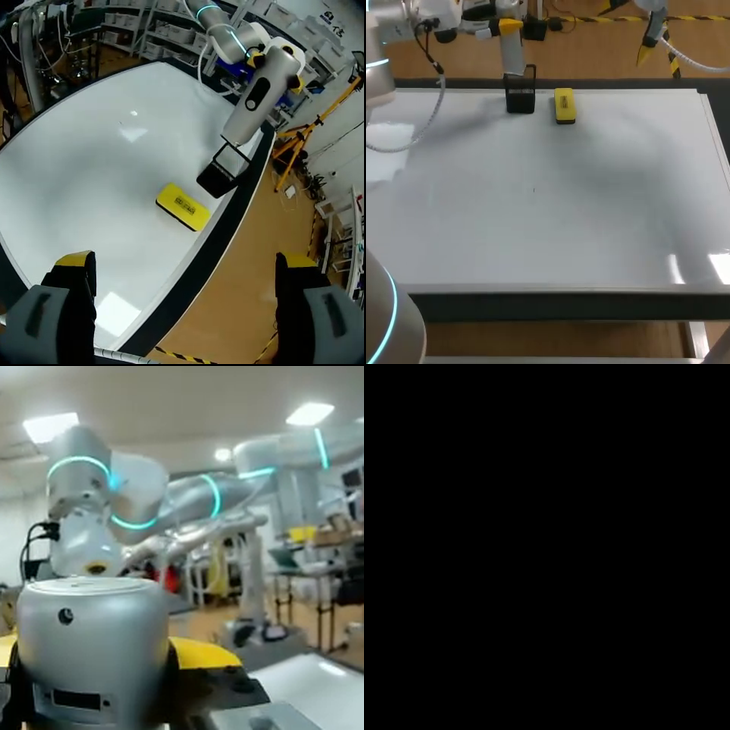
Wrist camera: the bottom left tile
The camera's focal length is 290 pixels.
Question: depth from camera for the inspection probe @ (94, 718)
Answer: approx. 3.2 inches

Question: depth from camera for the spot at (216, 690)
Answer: approx. 3.1 inches

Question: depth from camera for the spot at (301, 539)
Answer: approx. 188.2 inches

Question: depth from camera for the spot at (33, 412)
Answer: approx. 94.9 inches

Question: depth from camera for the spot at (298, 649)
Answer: approx. 29.2 inches

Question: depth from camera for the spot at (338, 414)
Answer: approx. 161.5 inches

